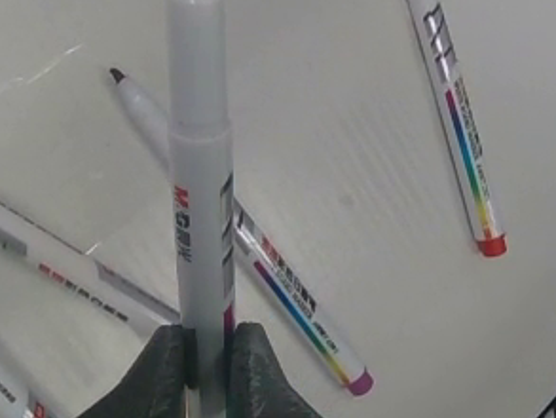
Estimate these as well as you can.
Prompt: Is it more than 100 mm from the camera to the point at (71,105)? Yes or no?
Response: yes

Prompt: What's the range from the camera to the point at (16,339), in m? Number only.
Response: 0.199

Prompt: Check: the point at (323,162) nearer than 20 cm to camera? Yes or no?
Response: no

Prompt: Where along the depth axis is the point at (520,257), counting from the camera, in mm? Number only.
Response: 290

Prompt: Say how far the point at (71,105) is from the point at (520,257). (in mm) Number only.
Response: 181

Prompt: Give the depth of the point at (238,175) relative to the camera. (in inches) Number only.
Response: 9.0

